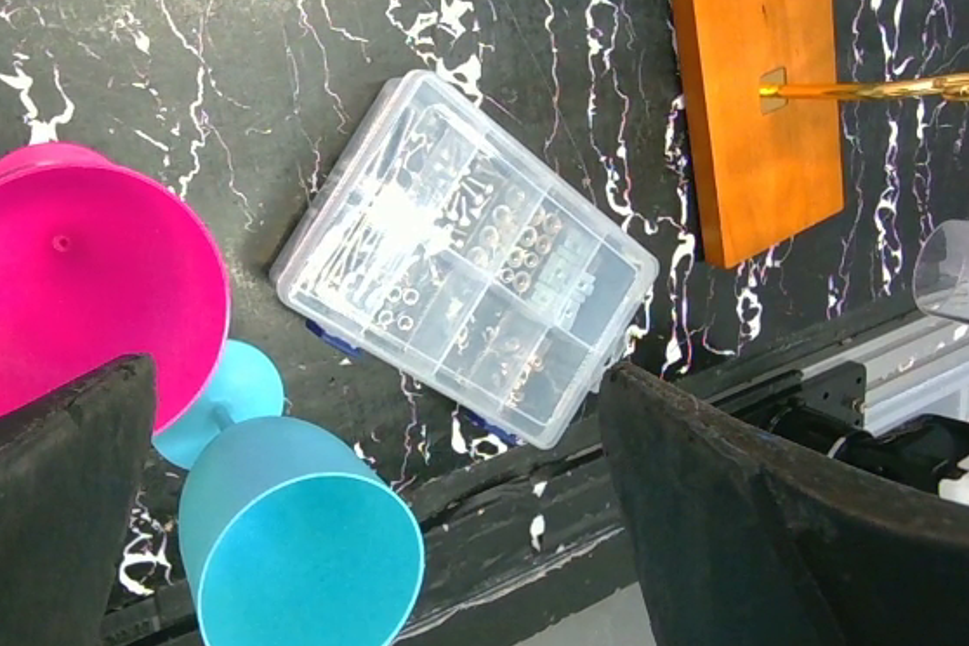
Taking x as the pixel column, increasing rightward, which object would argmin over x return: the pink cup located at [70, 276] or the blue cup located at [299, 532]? the pink cup
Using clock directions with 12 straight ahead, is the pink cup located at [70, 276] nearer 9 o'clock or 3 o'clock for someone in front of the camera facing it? 3 o'clock
